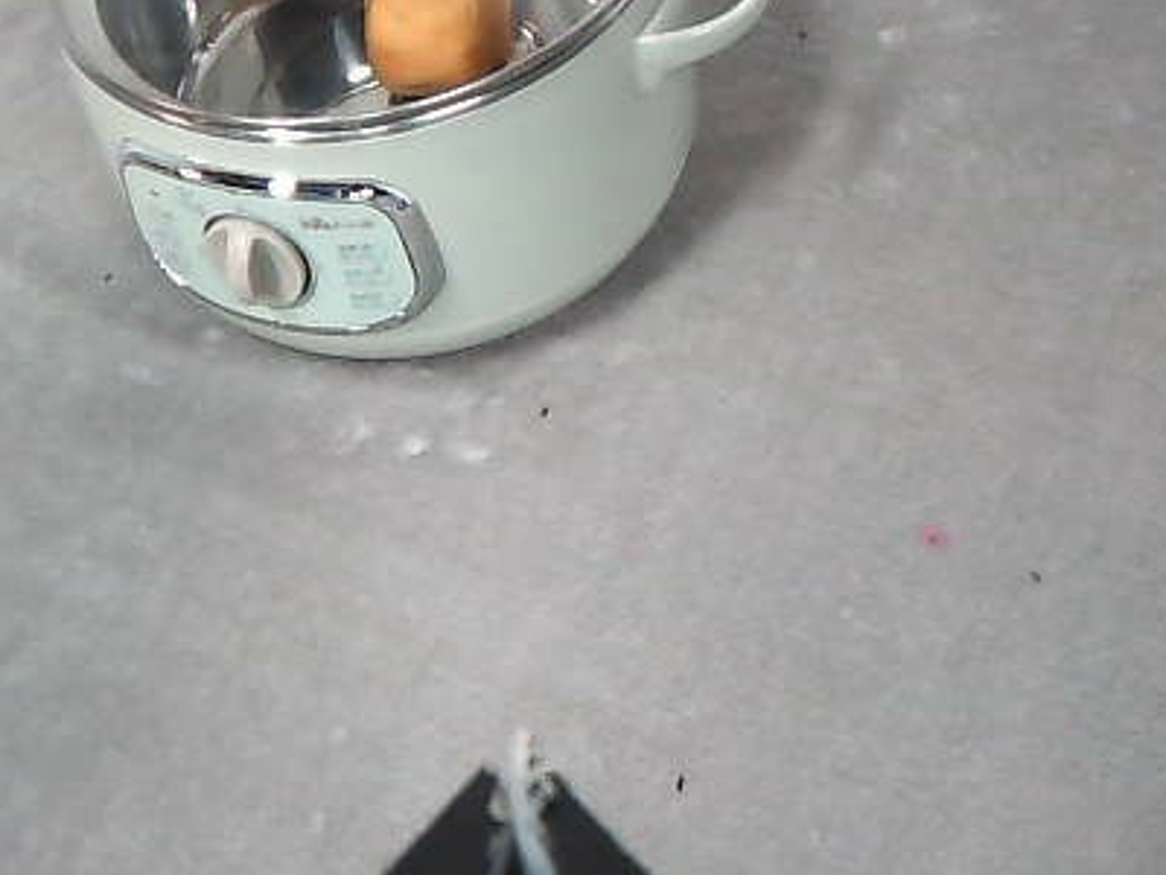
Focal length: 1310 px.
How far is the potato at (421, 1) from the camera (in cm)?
52.2
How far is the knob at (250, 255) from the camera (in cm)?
45.9
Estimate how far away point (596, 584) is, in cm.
48.7
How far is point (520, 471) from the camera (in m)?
0.516
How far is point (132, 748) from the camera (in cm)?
47.4
